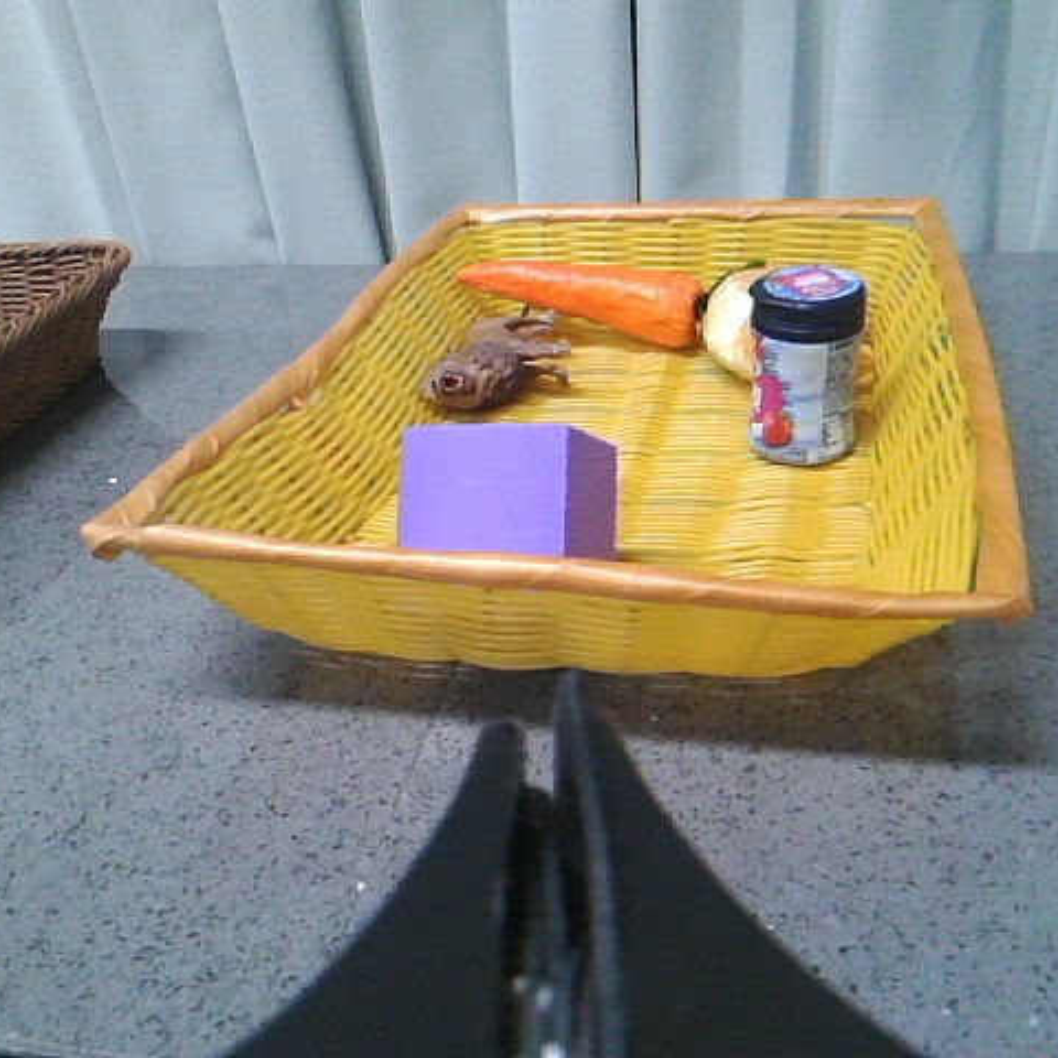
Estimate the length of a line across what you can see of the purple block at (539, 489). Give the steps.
Real size ~ 7.8 cm
Edge pixels: (399, 483), (617, 493)
Size in the image = sqrt((617 - 399)**2 + (493 - 483)**2) = 218 px
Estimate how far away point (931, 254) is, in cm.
53.7
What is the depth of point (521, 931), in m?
0.082
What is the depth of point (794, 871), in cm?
30.9
